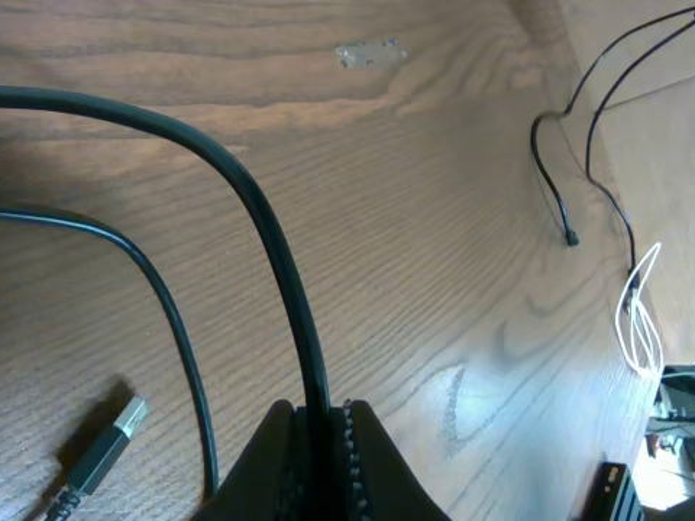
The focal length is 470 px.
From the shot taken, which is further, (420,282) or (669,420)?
(669,420)

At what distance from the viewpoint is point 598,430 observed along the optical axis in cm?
49.3

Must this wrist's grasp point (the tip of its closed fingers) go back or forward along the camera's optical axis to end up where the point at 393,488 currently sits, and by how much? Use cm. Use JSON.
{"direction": "back", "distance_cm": 3.2}

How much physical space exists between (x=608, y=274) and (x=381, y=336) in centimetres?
45.1

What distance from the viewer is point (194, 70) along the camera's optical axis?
217 millimetres

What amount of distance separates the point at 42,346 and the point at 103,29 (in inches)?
5.10

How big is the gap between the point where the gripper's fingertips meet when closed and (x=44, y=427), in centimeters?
11.1

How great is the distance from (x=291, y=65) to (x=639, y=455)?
585 mm

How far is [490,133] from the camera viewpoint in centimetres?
43.5

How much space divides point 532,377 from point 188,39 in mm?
362

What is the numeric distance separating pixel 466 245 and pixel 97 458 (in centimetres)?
29.0

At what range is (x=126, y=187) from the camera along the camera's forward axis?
0.184 m

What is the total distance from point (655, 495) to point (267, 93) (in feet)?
11.600

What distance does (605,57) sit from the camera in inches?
26.36

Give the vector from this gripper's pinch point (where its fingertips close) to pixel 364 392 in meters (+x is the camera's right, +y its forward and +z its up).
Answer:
(0.015, 0.165, -0.039)

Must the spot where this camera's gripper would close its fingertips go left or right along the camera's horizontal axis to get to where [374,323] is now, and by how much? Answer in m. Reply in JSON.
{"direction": "right", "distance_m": 0.021}

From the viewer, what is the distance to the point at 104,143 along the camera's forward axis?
0.592 ft

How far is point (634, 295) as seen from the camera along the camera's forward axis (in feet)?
2.153

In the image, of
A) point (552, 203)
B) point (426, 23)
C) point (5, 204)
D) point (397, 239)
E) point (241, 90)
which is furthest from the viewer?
point (552, 203)

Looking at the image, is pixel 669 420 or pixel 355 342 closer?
pixel 355 342

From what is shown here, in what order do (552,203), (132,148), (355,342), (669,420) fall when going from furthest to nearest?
1. (669,420)
2. (552,203)
3. (355,342)
4. (132,148)

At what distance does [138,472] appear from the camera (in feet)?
0.552

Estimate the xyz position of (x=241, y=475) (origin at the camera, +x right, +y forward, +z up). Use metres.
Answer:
(-0.015, 0.065, -0.030)

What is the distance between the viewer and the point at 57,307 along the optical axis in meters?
0.159

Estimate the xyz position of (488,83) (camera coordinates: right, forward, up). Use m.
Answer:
(0.133, 0.453, 0.168)

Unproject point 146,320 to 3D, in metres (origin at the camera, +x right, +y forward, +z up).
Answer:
(-0.079, 0.181, -0.024)
